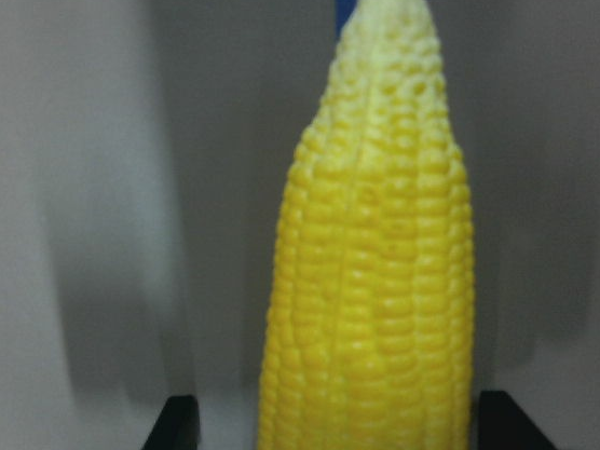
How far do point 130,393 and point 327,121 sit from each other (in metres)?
0.108

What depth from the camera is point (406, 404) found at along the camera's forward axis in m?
0.110

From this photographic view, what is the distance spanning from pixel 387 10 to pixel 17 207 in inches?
4.29

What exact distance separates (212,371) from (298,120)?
8.1cm

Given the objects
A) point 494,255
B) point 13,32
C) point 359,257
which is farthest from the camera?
point 494,255

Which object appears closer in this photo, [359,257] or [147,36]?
[359,257]

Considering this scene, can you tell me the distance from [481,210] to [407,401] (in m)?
0.064

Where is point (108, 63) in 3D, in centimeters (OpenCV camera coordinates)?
(-4.9, -4.1, 12.8)

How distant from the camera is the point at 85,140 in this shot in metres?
0.134

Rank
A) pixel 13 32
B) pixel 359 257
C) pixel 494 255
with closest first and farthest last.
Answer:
1. pixel 359 257
2. pixel 13 32
3. pixel 494 255

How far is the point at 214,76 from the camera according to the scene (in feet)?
0.428

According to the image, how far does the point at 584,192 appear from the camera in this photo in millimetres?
146

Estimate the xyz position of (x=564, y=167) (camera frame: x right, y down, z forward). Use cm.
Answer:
(7.5, -1.6, 14.3)

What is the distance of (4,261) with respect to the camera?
0.143 m

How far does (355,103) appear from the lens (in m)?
0.102

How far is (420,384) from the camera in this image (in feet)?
0.361

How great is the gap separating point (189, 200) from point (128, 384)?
6.3cm

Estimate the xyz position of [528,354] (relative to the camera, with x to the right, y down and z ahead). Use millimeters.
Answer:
(73, 42, 162)

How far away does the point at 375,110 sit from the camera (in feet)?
0.331

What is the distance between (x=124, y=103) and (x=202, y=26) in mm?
28

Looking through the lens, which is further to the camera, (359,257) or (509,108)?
(509,108)

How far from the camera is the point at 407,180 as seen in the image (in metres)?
0.102
